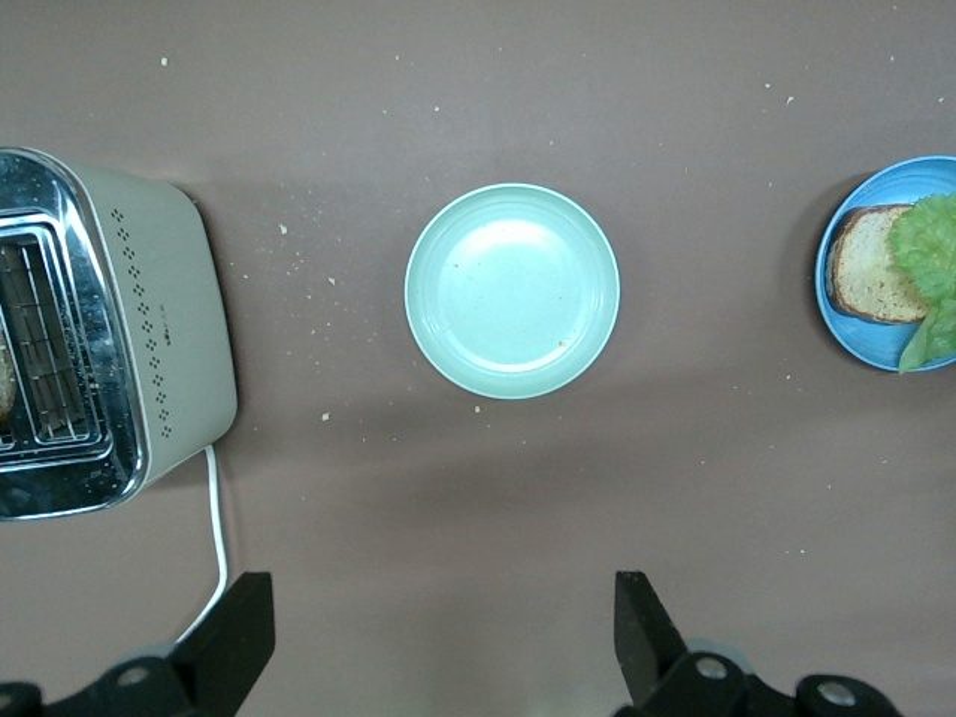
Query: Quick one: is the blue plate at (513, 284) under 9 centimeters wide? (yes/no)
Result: no
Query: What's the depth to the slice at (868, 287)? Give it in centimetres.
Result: 53.7 centimeters
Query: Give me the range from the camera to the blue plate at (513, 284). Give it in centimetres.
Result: 55.0 centimeters
